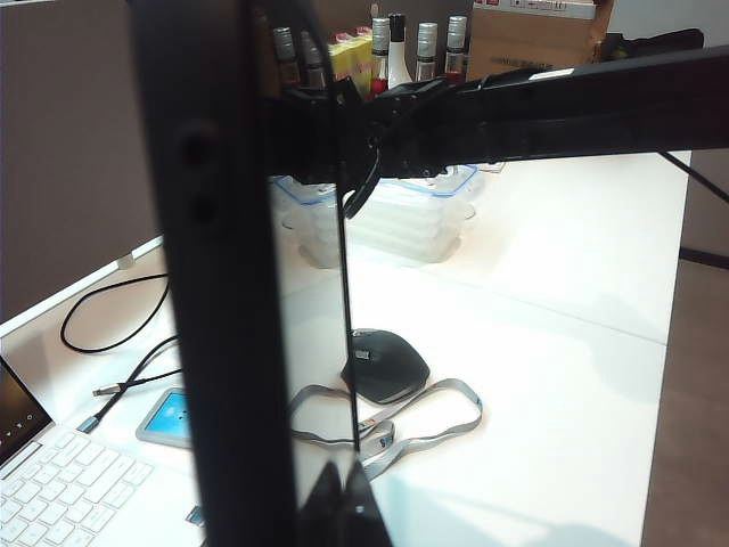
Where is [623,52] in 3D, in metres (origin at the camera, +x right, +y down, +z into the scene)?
(0.673, -0.599, 1.403)

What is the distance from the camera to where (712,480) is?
1329 millimetres

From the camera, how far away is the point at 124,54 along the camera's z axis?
64.1 centimetres

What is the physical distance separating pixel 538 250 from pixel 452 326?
243 millimetres

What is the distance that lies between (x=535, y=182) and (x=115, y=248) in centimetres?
75.1

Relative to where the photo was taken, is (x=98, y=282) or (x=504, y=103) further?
(x=98, y=282)

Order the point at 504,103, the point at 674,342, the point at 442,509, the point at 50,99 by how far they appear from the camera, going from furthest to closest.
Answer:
1. the point at 674,342
2. the point at 50,99
3. the point at 442,509
4. the point at 504,103

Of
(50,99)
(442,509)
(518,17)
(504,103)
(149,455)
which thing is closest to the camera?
(504,103)

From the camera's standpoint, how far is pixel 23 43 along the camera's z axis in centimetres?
53.6

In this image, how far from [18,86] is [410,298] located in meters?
0.51

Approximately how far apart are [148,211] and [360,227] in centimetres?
30.8

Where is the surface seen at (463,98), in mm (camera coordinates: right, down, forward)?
(60, -120, 353)

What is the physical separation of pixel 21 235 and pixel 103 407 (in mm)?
232

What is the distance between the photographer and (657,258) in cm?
79.1

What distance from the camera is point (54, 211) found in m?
0.62

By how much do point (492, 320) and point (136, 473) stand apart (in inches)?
16.94

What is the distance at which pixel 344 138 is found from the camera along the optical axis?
39.3 centimetres

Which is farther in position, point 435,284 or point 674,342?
point 674,342

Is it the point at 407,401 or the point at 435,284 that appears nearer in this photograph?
the point at 407,401

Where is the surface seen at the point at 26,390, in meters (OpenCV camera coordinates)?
(-0.331, 0.110, 0.494)

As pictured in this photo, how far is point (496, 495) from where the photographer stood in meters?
0.46

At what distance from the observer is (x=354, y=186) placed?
1.304 ft

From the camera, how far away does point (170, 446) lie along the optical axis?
499 mm
